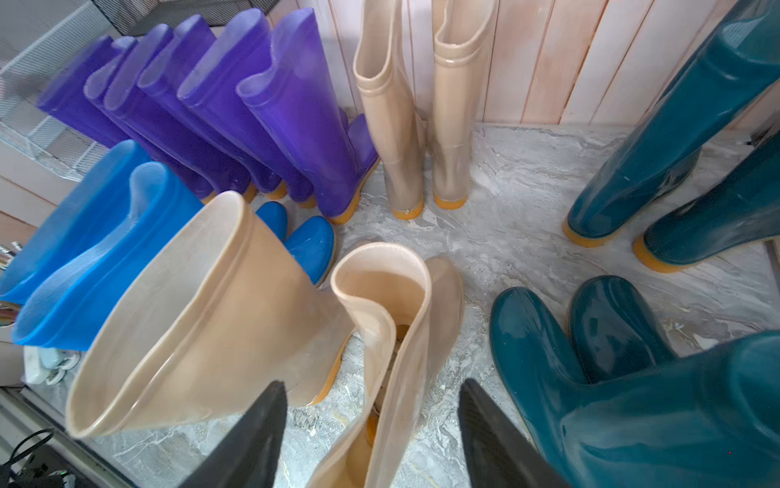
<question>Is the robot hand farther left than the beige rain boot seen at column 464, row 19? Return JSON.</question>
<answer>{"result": true}</answer>
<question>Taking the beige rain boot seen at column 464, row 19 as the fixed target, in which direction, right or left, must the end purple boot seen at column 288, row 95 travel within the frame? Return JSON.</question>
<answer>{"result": "right"}</answer>
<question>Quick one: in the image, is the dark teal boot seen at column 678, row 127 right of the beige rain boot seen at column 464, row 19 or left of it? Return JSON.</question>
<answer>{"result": "right"}</answer>
